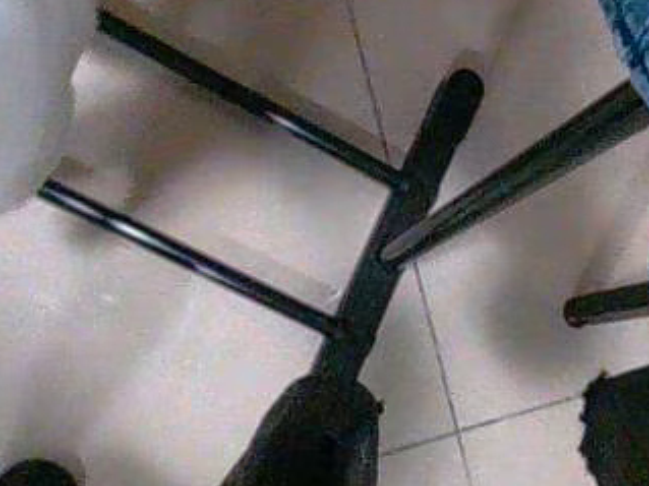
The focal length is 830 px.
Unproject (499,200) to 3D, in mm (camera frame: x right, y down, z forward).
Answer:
(104, -25, 483)

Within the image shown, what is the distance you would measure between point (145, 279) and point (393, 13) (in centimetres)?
33.0

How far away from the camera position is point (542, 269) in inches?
29.60

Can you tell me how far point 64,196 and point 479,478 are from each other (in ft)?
1.38

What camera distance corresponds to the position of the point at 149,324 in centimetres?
66.8

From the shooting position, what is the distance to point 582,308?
2.328ft

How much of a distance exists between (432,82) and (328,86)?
0.10 meters

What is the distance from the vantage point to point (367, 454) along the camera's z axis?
89mm

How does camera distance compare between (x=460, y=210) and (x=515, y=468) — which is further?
(x=515, y=468)

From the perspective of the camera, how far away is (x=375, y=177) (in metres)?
0.72

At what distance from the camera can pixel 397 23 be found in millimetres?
768

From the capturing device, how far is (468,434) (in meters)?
0.71

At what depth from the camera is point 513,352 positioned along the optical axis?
0.73 m

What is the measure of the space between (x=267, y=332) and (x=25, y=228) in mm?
203

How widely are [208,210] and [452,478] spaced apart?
0.31m

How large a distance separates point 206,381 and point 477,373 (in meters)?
0.24

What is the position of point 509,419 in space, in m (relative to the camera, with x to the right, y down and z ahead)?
(0.167, 0.161, 0.718)

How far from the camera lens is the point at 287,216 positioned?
0.71m

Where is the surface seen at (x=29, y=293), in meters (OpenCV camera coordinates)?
(-0.227, 0.041, 0.660)

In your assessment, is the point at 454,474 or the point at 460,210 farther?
the point at 454,474
